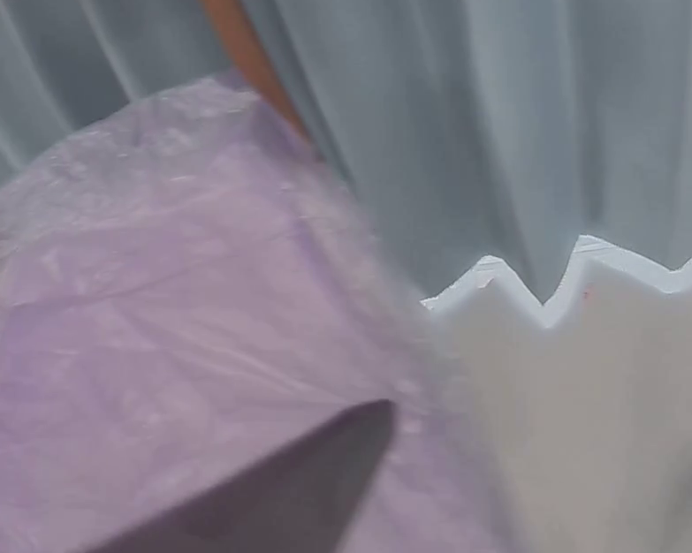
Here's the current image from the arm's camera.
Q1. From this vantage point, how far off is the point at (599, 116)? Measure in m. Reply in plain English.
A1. Relative to the camera, the point at (599, 116) sits at a depth of 0.413m.

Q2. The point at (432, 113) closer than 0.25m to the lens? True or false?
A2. false

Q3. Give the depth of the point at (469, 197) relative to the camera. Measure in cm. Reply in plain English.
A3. From the viewpoint of this photo, the point at (469, 197) is 55.5cm away.

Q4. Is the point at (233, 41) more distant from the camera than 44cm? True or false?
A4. false

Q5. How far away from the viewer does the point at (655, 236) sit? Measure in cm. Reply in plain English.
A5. The camera sees the point at (655, 236) at a depth of 48.7cm.

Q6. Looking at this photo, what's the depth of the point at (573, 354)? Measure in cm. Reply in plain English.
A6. Seen from the camera, the point at (573, 354) lies at a depth of 57.6cm.

